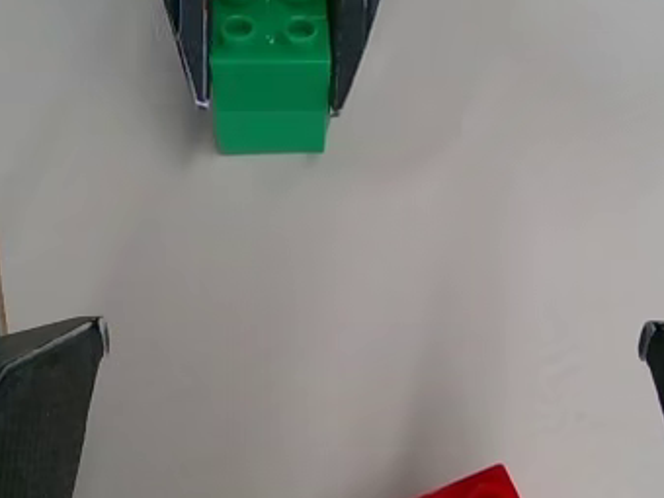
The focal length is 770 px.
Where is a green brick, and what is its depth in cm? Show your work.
Position in the image: (270, 26)
Edge pixels: (209, 63), (329, 63)
Apparent size = 329 - 209 = 120 px
True size ≈ 2.8 cm
Depth = focal length × true size / apparent size = 770 × 2.8 / 120 = 18.0 cm
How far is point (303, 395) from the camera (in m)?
0.183
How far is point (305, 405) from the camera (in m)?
0.182
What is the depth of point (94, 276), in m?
0.200
